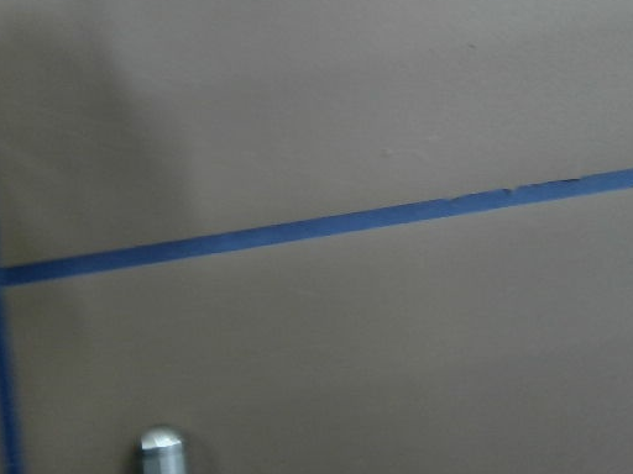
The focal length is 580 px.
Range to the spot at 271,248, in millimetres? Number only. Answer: 294
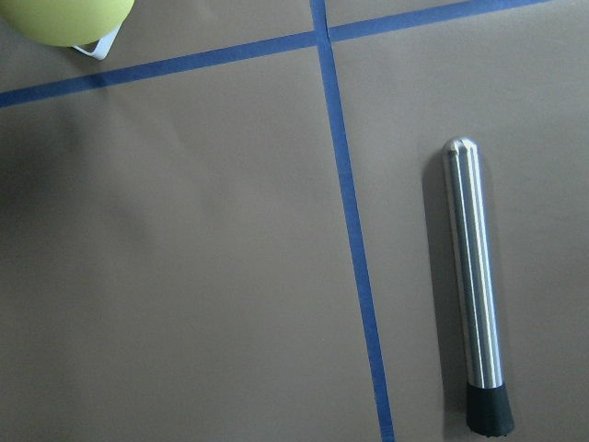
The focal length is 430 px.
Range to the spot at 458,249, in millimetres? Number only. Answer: 294
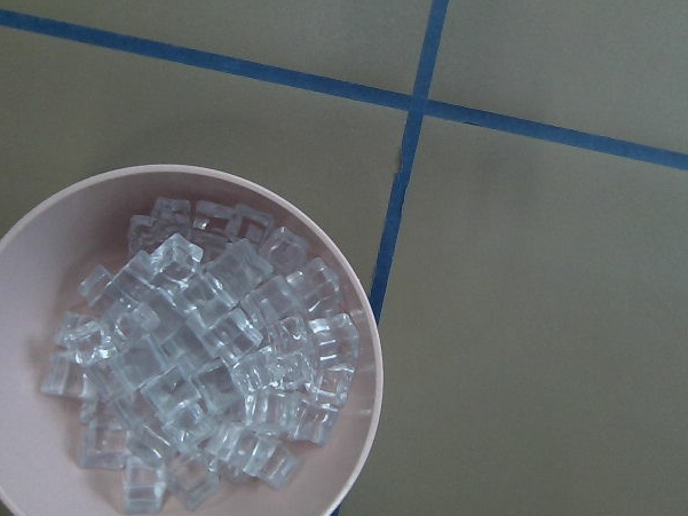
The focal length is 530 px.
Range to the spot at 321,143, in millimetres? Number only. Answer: 337
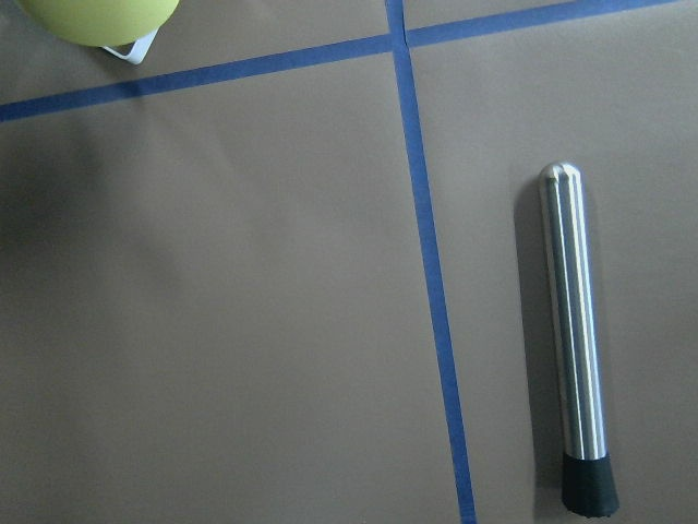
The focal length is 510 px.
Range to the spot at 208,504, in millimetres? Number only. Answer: 333
